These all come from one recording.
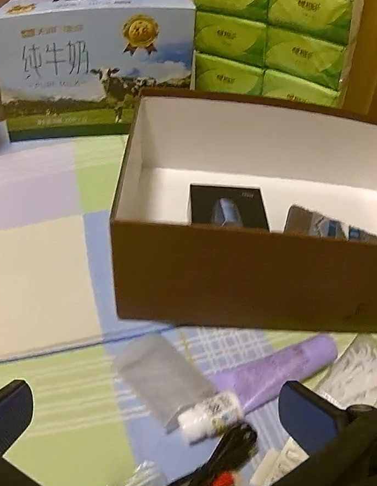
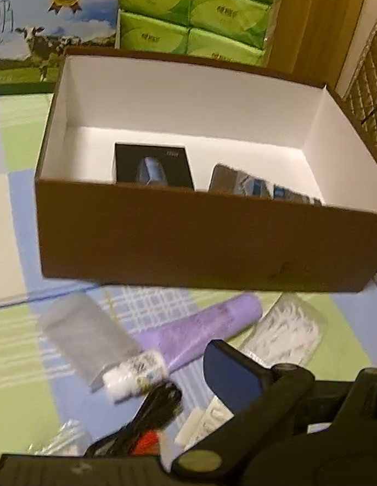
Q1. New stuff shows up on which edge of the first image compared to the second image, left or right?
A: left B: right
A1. A

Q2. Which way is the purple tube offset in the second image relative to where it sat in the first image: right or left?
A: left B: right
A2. A

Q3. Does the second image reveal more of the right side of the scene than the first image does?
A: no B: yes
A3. B

